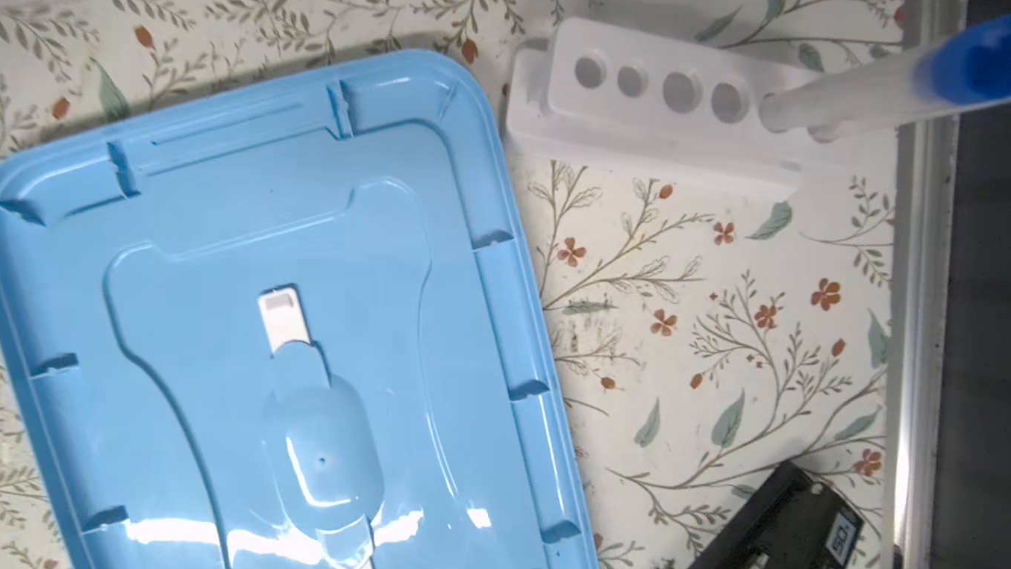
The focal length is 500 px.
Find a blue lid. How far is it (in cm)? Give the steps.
Pixel: (233, 457)
Edge pixels: (52, 503), (556, 375)
Apparent span = sqrt((556 - 52)**2 + (503 - 375)**2) = 520 px
Actual span ~ 25.5 cm
Depth = focal length * actual span / apparent span = 500 * 25.5 / 520 = 24.5 cm
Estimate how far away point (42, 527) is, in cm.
25.5
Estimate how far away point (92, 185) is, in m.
0.235
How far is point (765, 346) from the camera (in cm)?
27.6
